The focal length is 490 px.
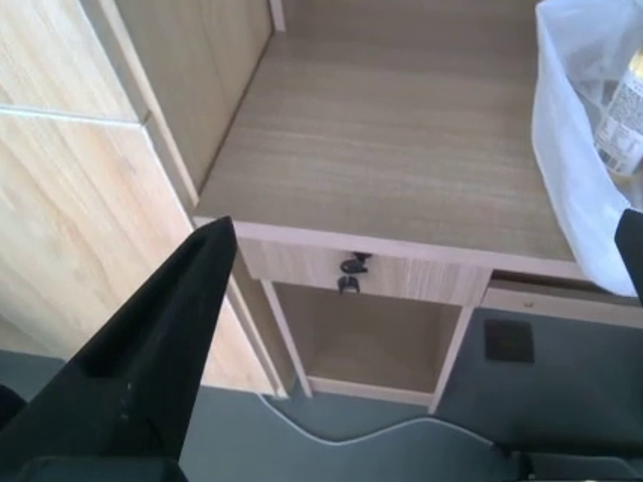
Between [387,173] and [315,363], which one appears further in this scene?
[315,363]

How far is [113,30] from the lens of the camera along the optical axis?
0.38 meters

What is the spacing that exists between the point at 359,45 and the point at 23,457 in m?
0.66

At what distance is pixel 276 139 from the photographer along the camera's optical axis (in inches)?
22.56

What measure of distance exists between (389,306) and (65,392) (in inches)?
39.99

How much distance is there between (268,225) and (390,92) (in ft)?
0.78

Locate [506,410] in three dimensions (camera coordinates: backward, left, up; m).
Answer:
(-1.050, -0.397, -0.367)

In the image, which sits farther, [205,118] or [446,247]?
[205,118]

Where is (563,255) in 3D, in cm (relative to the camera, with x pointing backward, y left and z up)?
(-46.5, -23.2, -1.4)

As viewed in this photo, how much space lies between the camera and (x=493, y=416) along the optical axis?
104.5 cm

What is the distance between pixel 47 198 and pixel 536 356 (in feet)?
3.29

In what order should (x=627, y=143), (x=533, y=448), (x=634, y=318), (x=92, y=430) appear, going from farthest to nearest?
(x=533, y=448), (x=634, y=318), (x=627, y=143), (x=92, y=430)

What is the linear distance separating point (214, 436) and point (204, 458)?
0.154ft

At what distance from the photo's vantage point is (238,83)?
0.60 m

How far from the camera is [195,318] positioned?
107 millimetres

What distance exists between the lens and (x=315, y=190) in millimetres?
528

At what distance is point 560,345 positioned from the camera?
1122 mm

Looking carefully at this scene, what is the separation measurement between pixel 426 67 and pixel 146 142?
14.26 inches

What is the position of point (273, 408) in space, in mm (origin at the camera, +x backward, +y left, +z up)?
(-1097, 105, -363)

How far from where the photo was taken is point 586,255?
1.403ft

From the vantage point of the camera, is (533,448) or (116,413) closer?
(116,413)

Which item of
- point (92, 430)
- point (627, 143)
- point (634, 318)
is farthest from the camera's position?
point (634, 318)

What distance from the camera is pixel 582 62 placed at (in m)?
0.58
